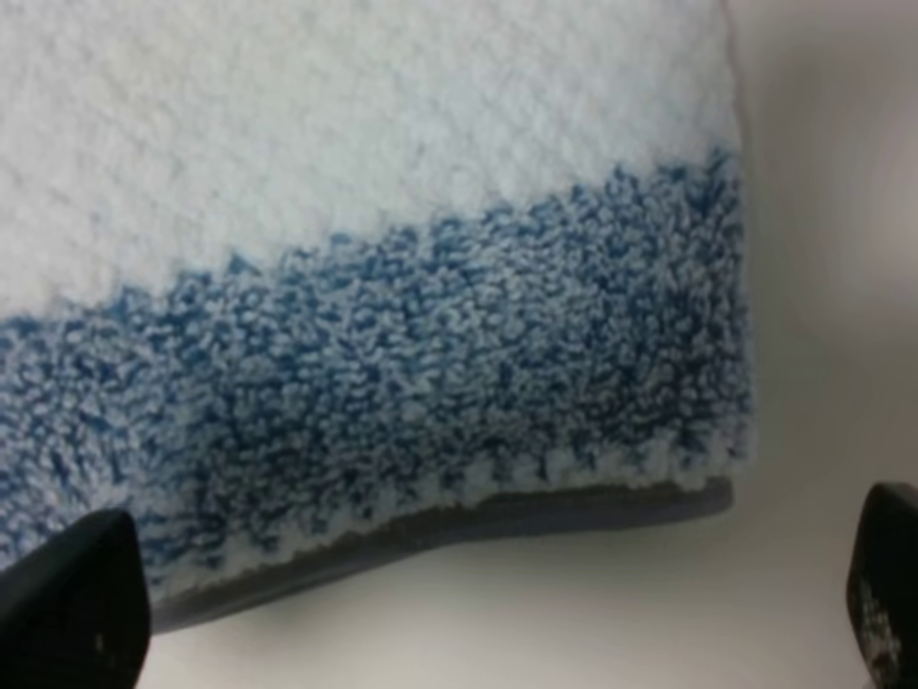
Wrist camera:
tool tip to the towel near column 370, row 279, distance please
5.1 centimetres
